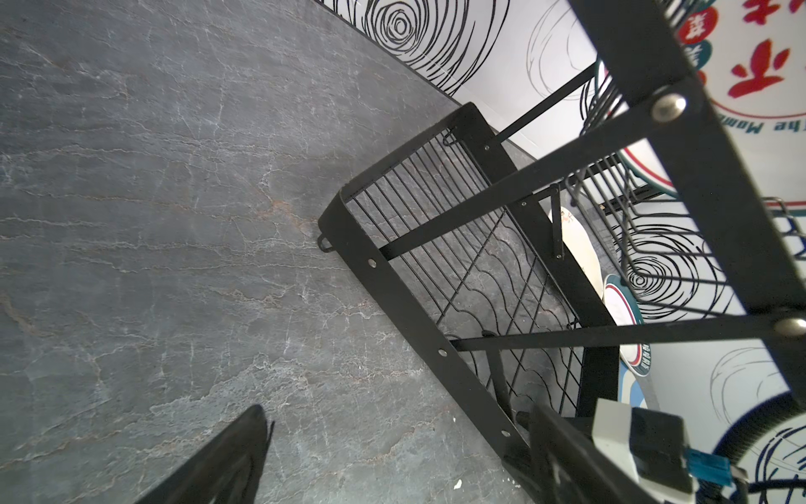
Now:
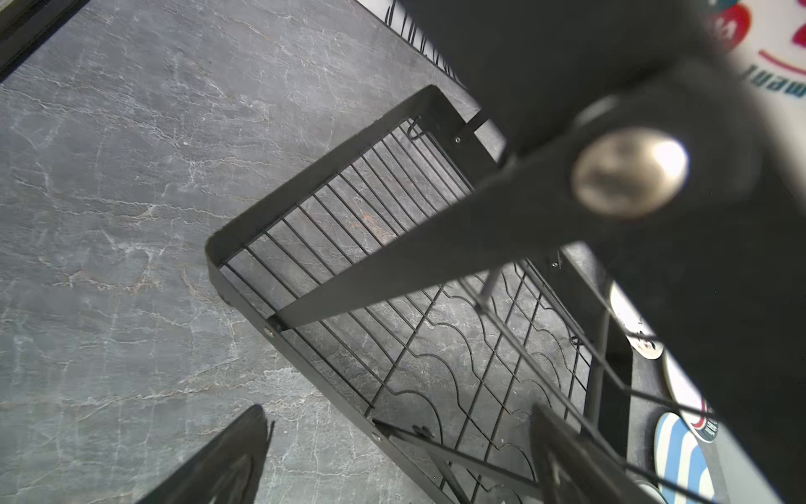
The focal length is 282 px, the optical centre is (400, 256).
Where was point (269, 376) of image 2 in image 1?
[161, 412]
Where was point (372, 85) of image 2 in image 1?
[274, 49]
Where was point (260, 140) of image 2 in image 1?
[119, 122]
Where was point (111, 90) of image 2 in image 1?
out of view
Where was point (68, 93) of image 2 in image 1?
out of view
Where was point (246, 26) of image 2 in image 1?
out of view
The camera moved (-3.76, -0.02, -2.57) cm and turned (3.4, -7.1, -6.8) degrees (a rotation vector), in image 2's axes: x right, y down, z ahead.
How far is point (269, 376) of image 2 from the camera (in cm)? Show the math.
Match in image 1: (161, 412)
Lens distortion: small, but non-square pixels can throw off triangulation
Depth by eye ≈ 21.5 cm
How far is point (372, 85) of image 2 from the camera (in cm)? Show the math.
Match in image 1: (274, 49)
Lens distortion: small, but non-square pixels can throw off triangulation
Depth by eye ≈ 35.7 cm
